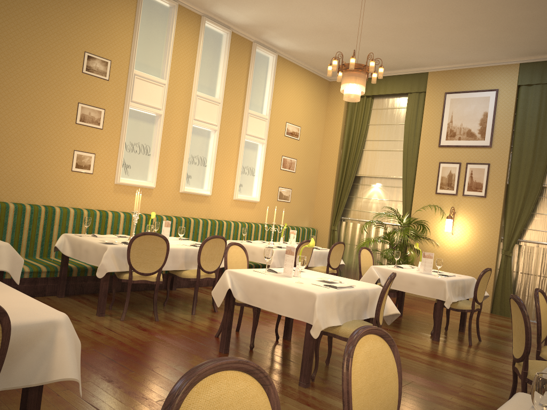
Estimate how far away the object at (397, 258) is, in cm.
646.9
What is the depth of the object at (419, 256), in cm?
646.5
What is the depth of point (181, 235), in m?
5.871
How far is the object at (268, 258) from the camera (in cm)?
441.7
